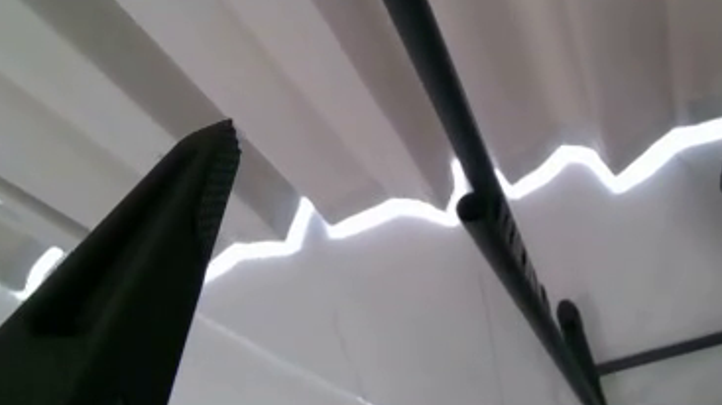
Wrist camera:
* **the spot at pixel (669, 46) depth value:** 94.1 centimeters
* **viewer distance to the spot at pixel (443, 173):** 124.3 centimeters
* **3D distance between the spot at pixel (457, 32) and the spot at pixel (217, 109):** 41.5 centimeters
